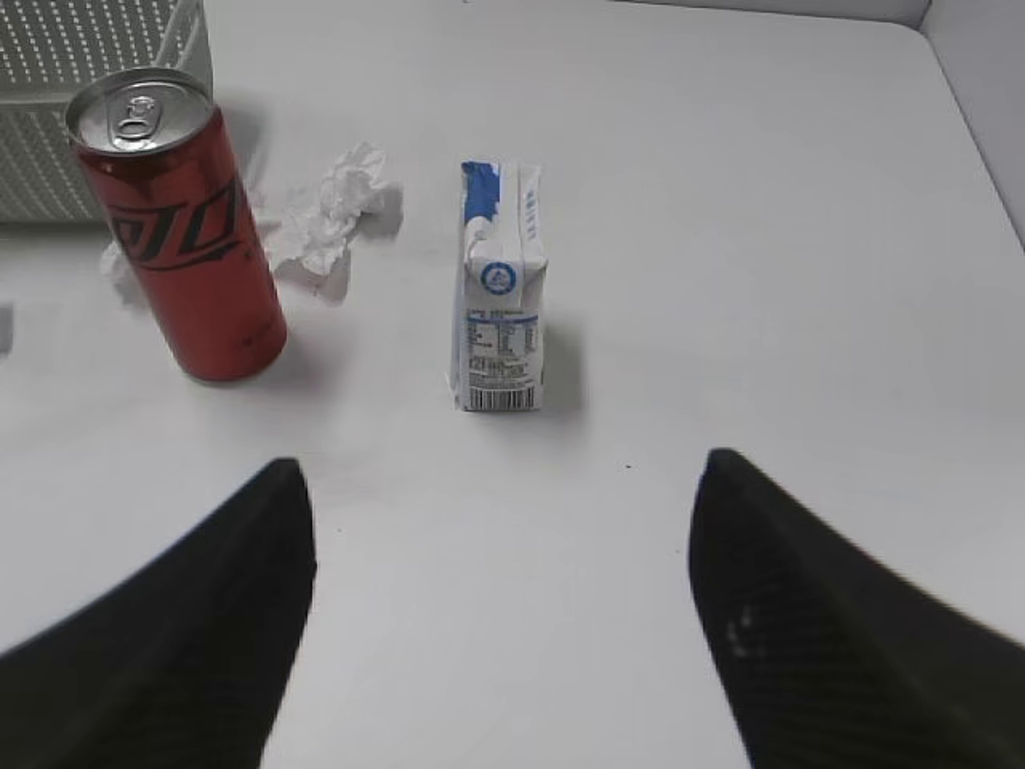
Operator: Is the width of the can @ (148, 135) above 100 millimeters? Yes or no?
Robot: No
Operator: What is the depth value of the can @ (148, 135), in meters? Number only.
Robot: 0.288
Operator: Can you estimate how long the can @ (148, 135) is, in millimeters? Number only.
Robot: 145
